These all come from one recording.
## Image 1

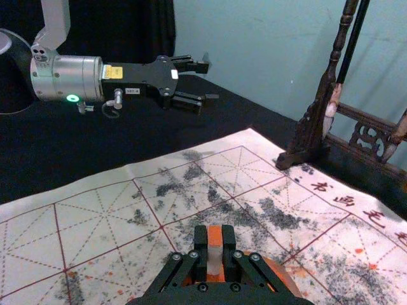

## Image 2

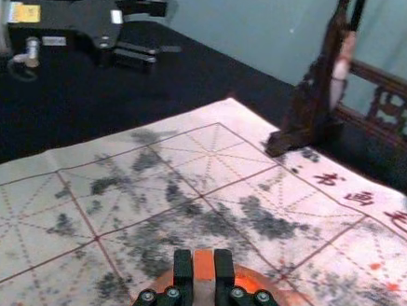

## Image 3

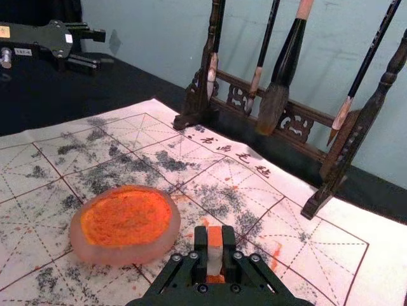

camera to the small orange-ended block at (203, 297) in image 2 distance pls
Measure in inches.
5.8 in
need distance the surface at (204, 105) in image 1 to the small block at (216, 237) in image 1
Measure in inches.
8.1 in
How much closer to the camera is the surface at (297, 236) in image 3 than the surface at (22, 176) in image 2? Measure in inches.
2.7 in
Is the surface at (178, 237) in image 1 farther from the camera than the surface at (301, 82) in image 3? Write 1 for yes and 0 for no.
0
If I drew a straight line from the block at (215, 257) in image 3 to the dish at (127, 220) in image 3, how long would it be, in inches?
5.0 in
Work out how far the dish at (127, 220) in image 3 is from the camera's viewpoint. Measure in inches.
9.6 in
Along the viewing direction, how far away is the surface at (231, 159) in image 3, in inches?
14.4 in
